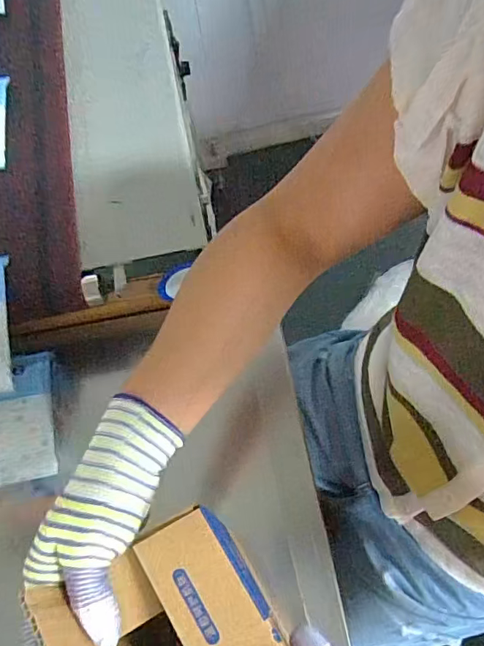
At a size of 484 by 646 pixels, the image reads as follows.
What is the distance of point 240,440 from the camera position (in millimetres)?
578

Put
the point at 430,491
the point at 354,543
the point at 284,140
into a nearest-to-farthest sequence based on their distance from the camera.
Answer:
the point at 430,491 → the point at 354,543 → the point at 284,140

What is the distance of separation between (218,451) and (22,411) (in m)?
0.22

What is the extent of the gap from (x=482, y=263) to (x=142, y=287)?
1.164ft

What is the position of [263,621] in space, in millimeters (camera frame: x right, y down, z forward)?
(12, 169, 252)

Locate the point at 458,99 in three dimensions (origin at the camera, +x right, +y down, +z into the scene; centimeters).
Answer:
(10.3, -10.2, 24.0)

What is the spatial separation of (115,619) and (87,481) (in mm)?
80

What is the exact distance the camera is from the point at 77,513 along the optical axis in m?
0.27

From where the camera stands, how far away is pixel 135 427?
0.30 m

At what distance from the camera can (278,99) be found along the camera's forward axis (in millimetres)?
1810

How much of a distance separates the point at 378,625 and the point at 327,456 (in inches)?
7.61

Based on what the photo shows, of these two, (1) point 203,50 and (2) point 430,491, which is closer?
(2) point 430,491

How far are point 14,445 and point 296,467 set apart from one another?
12.53 inches

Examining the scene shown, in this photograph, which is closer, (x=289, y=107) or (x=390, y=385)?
(x=390, y=385)

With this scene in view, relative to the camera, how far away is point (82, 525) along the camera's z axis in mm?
267

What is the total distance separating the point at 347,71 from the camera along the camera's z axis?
182.0 cm

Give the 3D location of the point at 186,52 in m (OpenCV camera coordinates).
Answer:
(-0.151, -0.749, 1.532)

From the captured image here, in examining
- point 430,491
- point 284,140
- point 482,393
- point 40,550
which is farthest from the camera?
point 284,140

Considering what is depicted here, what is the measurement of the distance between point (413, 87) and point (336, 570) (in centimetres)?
49.2

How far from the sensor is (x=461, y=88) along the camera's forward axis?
0.773ft

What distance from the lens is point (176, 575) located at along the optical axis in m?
0.26

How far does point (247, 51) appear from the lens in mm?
1635

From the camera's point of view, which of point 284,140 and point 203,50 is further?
point 284,140
